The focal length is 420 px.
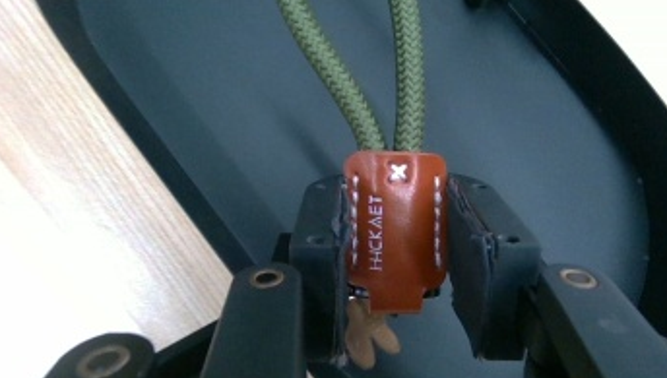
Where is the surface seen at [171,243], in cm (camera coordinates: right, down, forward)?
(-6.4, 2.2, 17.2)

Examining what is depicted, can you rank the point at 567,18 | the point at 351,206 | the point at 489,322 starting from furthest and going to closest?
the point at 567,18, the point at 351,206, the point at 489,322

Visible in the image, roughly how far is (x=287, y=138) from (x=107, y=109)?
2.97 inches

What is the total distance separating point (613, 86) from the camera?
0.151 meters

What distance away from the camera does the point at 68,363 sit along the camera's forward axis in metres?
0.057

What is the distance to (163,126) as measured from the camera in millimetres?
177

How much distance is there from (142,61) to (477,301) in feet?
0.545

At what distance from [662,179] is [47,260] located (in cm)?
24.0

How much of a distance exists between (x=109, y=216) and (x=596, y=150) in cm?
19.9

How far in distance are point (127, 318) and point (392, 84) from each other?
0.141 metres

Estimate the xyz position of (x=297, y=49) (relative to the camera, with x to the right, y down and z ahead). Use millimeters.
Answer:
(-15, -58, 177)

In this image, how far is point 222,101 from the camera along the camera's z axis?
0.580 ft

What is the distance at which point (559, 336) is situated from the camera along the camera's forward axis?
60 mm

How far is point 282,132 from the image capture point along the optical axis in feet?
0.570

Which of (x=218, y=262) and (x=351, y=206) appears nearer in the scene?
(x=351, y=206)

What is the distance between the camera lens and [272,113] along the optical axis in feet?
0.574

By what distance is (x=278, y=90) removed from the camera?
0.576 feet

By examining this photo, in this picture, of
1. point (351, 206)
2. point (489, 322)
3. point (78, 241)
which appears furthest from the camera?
point (78, 241)

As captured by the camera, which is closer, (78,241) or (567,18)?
(567,18)

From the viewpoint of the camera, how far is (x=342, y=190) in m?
0.097

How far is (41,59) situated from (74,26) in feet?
0.064

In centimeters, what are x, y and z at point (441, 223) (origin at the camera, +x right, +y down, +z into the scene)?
(2.5, 0.8, 9.6)
